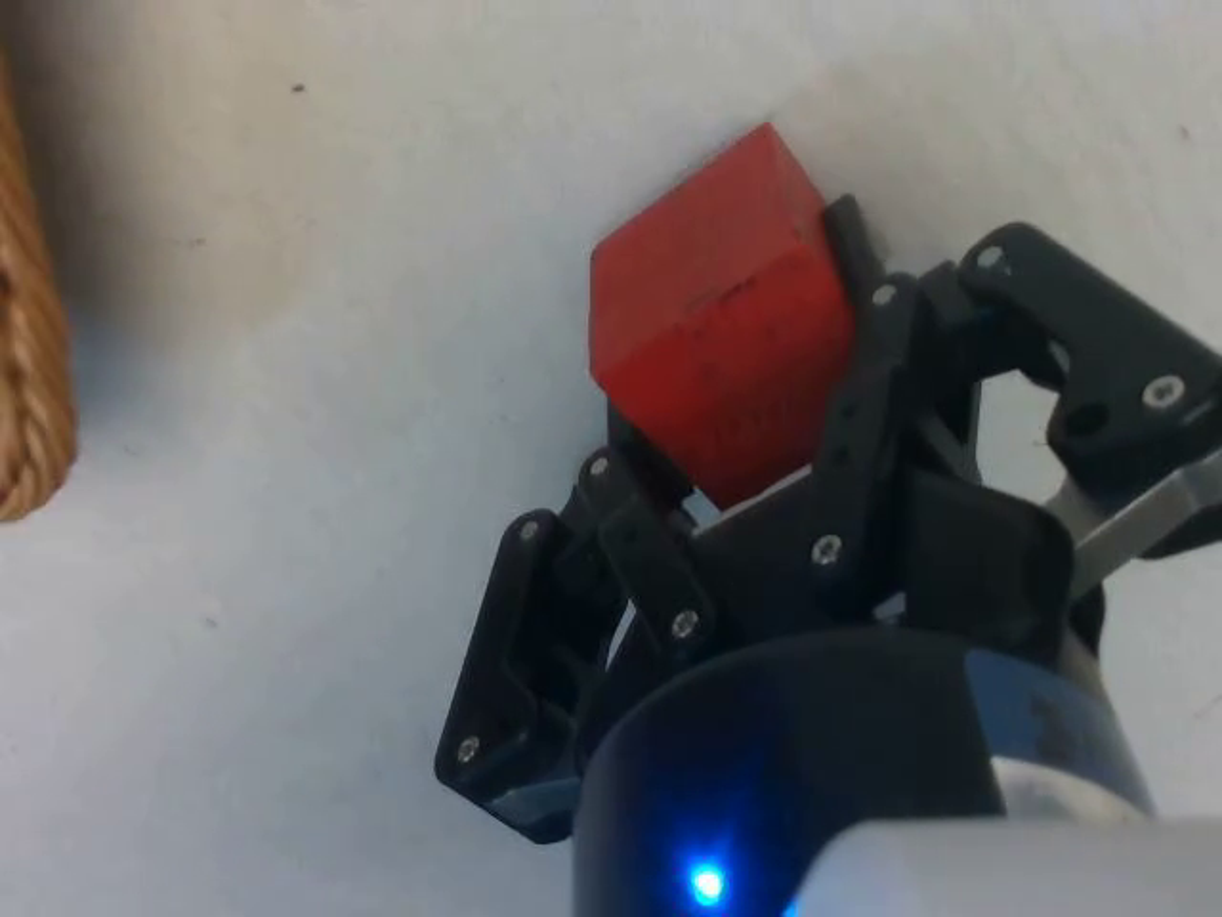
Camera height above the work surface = 249mm
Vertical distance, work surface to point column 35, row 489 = 59mm
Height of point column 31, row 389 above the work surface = 60mm
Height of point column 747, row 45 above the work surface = 0mm
